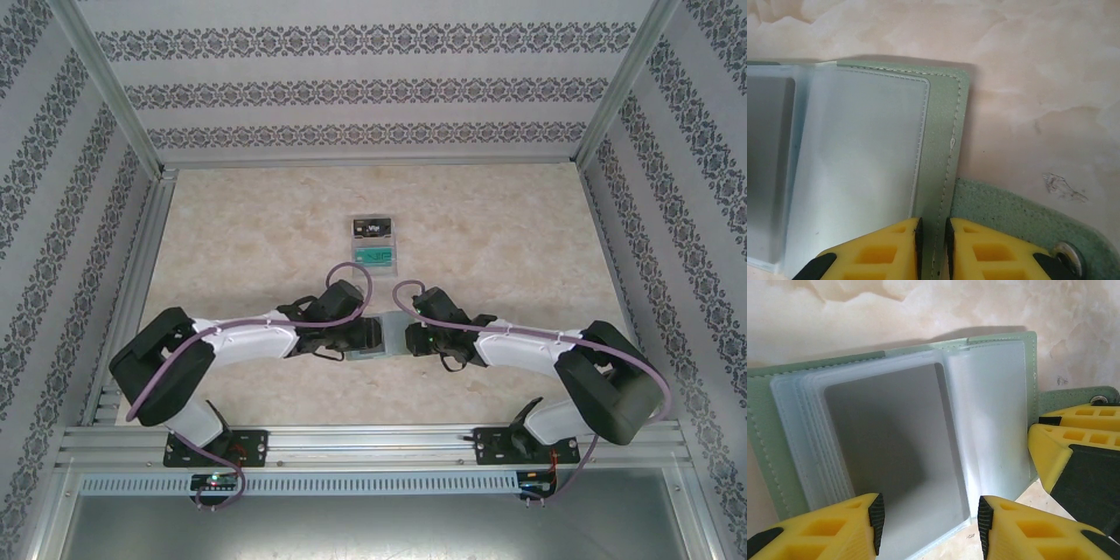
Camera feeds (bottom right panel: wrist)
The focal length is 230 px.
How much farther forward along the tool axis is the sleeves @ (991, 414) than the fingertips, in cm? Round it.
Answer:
Around 5 centimeters to go.
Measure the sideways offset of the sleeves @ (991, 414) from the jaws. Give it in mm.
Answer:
It's 35 millimeters to the right.
